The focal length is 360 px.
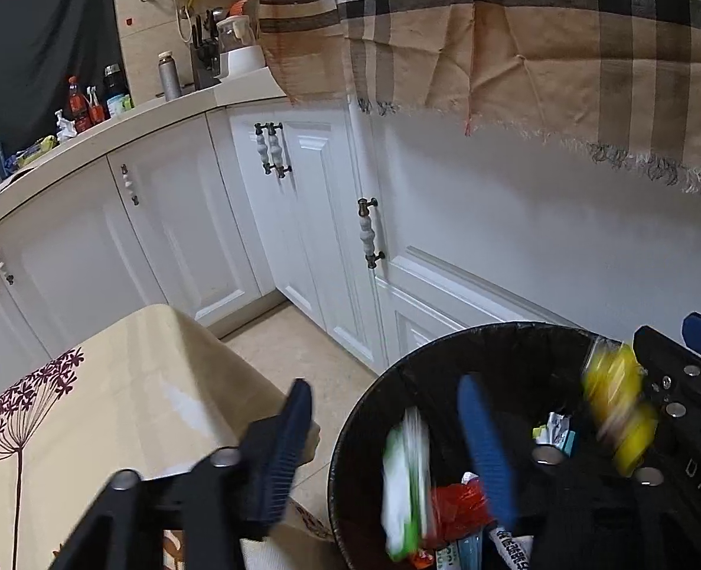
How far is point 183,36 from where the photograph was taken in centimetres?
110.7

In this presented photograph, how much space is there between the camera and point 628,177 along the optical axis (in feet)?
0.736

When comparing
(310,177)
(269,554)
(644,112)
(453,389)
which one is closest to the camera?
(269,554)

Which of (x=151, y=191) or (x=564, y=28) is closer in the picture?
(x=564, y=28)

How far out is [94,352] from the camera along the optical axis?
256 millimetres

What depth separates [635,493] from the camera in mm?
53

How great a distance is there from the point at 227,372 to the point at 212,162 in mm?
799

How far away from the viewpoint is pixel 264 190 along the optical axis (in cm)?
90.4

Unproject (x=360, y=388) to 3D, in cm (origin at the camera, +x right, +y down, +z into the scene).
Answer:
(2.5, 27.7, 94.9)

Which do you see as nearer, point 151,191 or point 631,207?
point 631,207

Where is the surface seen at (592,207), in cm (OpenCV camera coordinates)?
(21.5, -7.3, 26.8)

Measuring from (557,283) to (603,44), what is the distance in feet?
0.827

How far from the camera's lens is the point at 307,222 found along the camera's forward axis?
0.778 meters

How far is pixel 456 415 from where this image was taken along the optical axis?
30.5cm

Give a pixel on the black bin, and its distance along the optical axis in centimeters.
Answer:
(381,414), 28.0 centimeters

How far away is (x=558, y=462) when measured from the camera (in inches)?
2.74

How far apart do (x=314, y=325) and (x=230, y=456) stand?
1129mm

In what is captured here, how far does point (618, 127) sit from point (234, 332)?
125.6 centimetres

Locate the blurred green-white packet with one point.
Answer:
(407, 482)
